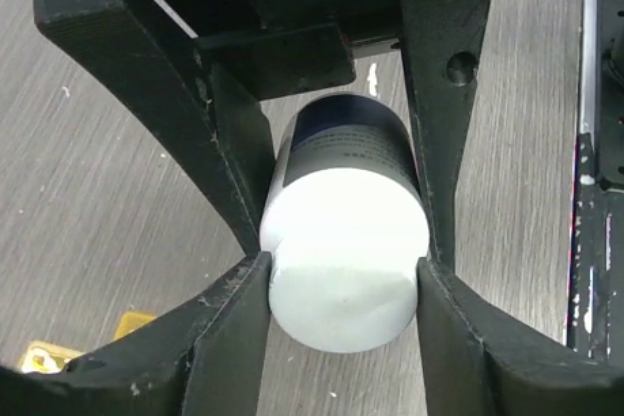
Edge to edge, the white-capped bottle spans 4.7 cm.
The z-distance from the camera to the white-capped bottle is 13.3 cm.
